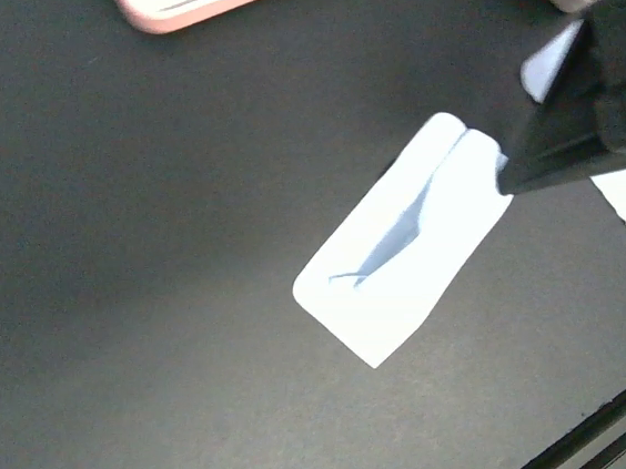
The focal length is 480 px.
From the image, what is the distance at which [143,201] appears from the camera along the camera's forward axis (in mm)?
219

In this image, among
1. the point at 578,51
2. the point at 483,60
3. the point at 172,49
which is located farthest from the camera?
the point at 483,60

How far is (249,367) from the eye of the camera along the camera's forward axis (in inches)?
8.71

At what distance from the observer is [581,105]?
0.20m

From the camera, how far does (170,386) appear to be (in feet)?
0.70

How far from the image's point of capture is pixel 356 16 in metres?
0.26

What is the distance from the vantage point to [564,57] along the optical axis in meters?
0.21

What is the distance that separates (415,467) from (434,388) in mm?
40

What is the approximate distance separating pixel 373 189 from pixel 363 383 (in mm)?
97

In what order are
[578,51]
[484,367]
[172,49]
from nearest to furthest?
[578,51] → [172,49] → [484,367]

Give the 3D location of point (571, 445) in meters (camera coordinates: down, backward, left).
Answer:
(0.117, -0.259, -0.143)

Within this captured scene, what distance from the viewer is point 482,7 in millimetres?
275

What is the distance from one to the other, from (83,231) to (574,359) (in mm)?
263

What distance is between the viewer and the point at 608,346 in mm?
272

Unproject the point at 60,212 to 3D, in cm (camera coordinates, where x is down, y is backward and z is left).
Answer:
(-1.0, -21.0, 11.0)

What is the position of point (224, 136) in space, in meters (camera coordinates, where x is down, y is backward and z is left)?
(-0.047, -0.231, 0.042)

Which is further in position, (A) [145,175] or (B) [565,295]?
(B) [565,295]

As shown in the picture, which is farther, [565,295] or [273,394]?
[565,295]

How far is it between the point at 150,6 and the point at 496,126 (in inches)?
7.40

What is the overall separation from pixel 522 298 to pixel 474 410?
66mm

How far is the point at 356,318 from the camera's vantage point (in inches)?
9.06

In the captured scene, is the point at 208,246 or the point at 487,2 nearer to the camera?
the point at 208,246

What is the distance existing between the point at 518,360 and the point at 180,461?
0.18 meters
